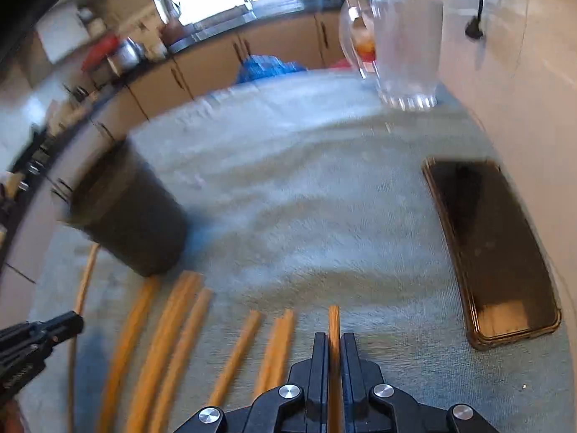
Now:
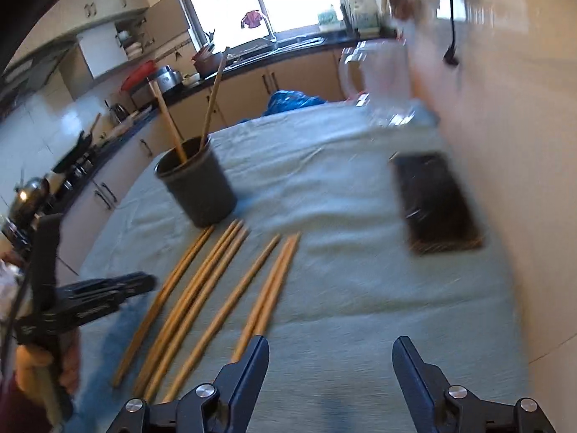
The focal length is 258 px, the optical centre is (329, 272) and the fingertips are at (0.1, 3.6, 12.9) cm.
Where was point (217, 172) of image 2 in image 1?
[153, 192]
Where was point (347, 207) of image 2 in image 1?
[365, 259]
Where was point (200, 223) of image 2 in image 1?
[139, 271]
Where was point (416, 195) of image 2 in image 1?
[472, 239]
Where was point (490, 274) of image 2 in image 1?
[562, 373]
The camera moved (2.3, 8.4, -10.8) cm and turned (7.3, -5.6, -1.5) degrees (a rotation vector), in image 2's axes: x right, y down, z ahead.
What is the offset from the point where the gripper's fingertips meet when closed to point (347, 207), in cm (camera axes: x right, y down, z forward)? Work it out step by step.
In image 1: (365, 259)
Lens distortion: small
With the camera's turn undone = (365, 259) rotated by (-7.3, 5.6, 1.5) degrees = (391, 293)
Parallax in y = 293 − 207 = 86 px
Pixels from centre = 293 − 272 = 21 px
Depth = (focal length × move down − pixels from centre × move ahead) ÷ parallax = (258 × 8.4 − 21 × (-10.8)) ÷ 86 = (2167.2 − (-226.8)) ÷ 86 = 2394 ÷ 86 = 27.8 cm
Right of the camera ≈ 2.0 cm
Down from the camera ≈ -7.2 cm
Offset = (right, down, depth) − fingertips = (2.0, -7.2, 27.8) − (0.1, 3.6, 12.9) = (1.9, -10.8, 14.9) cm
Is that point where the fingertips would close? no
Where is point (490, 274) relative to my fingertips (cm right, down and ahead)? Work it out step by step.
In image 1: (562, 373)
Lens distortion: too large to triangulate
Depth ≈ 19.7 cm
Right of the camera ≈ 14.4 cm
Down from the camera ≈ 0.2 cm
Offset = (right, down, depth) − fingertips = (14.4, 0.2, 19.7) − (0.1, 3.6, 12.9) = (14.3, -3.4, 6.8) cm
Is that point where the fingertips would close? no
